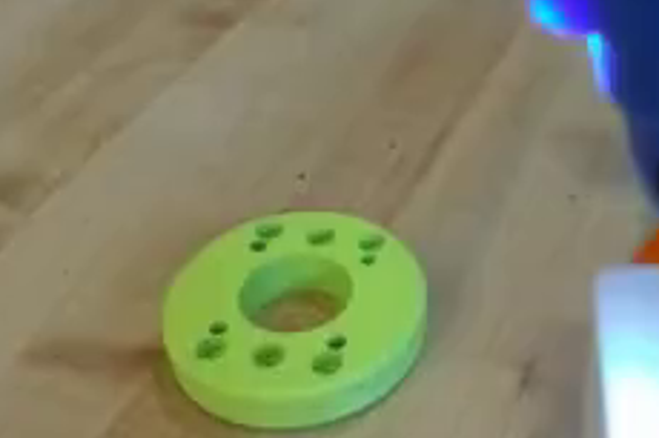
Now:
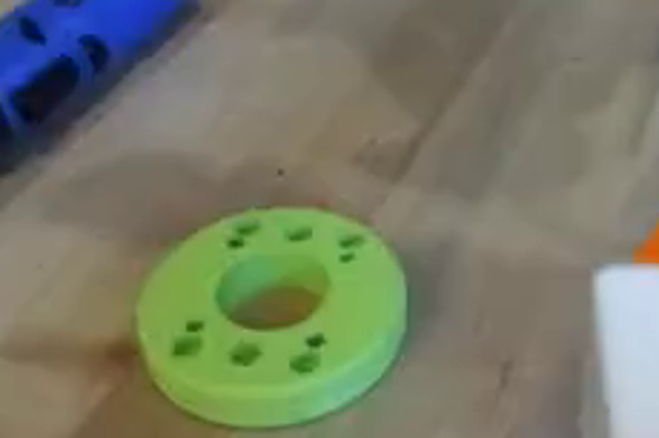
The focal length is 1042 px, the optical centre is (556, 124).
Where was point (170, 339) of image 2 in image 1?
[194, 342]
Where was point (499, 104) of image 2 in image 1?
[518, 106]
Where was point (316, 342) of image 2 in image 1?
[338, 343]
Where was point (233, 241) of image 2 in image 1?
[255, 245]
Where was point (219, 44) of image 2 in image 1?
[240, 49]
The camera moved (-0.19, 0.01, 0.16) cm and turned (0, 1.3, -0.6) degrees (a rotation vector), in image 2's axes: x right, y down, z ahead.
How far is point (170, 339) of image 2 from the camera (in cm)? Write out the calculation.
In image 1: (194, 342)
Lens distortion: small
Corrected for the turn = (194, 342) rotated by (0, -1.3, 0.6) degrees = (165, 340)
Parallax in x = 165 − 170 = -5 px, too small to triangulate
Depth by eye ≈ 33.6 cm
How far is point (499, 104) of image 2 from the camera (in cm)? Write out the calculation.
In image 1: (518, 106)
Lens distortion: small
Corrected for the turn = (518, 106) rotated by (0, -1.3, 0.6) degrees = (494, 105)
Parallax in x = 494 − 499 = -5 px, too small to triangulate
Depth by eye ≈ 48.5 cm
